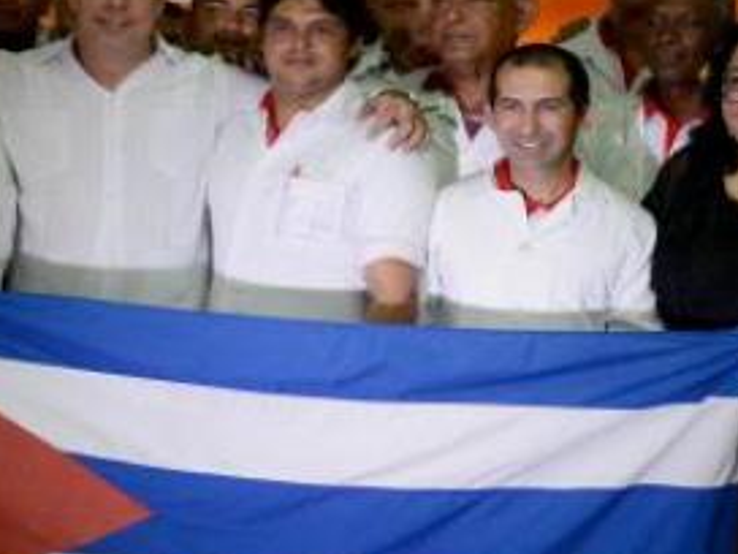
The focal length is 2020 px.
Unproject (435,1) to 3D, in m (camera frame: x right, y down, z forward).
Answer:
(0.15, -0.61, 4.57)

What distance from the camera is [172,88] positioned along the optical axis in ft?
14.3

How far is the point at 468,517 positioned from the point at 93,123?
1170 mm

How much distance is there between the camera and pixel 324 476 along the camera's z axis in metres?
3.95

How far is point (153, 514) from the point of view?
3.96 m

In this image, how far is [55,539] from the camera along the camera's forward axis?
3.97m

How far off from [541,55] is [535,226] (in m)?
0.34

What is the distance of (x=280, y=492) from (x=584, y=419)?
1.98 feet

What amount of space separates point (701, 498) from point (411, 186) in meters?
0.86

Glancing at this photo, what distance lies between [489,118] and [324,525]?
3.25 ft

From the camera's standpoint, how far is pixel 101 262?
14.1ft

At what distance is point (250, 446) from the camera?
3956 millimetres

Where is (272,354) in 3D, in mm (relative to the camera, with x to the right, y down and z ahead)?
(-189, 151, 3957)

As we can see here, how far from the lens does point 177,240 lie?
14.2 ft

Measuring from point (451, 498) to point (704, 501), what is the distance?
480 millimetres

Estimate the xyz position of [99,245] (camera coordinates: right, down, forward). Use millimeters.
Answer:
(-575, -67, 4292)

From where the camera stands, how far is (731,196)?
402 centimetres

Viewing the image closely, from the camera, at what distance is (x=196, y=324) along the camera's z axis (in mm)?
3977
